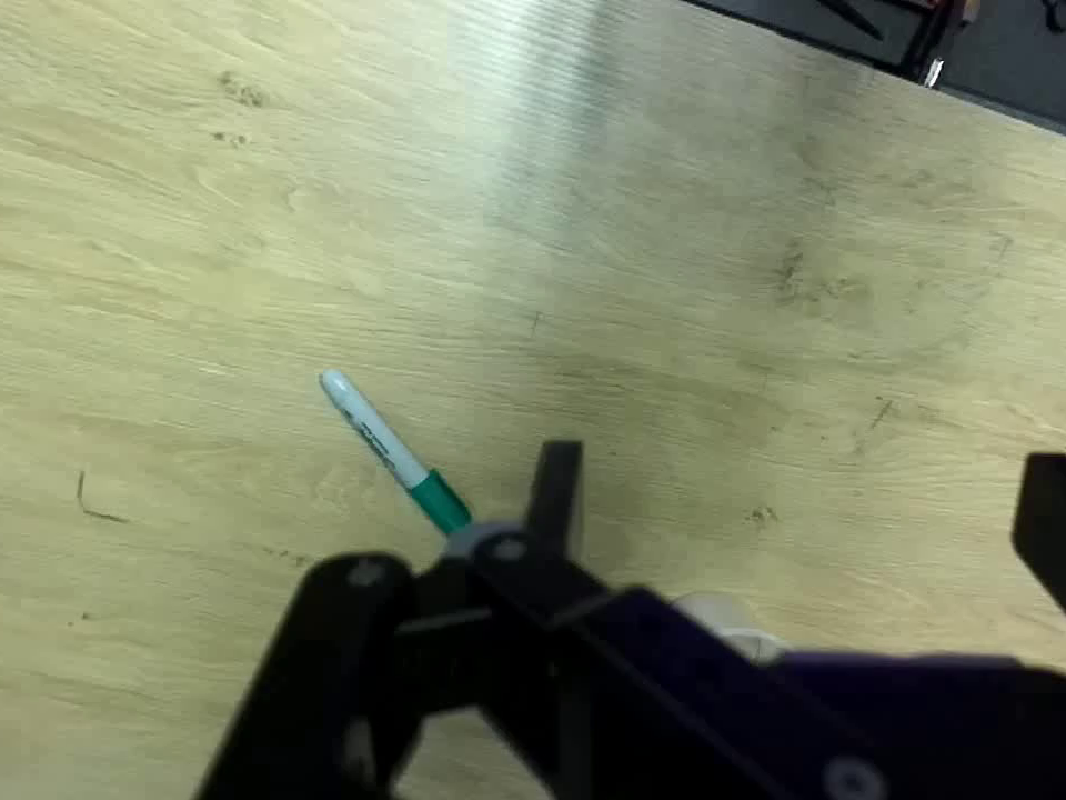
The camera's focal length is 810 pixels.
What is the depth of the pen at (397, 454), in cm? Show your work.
Real size ≈ 13.0 cm
Endpoints: (325, 371), (462, 529)
Size in the image = sqrt((462 - 325)^2 + (529 - 371)^2) = 209 px
Distance from the camera = focal length * real size / size in the image = 810 * 13.0 / 209 = 50.4 cm
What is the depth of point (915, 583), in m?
0.597
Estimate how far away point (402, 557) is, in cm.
54.0
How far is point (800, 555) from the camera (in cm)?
57.8
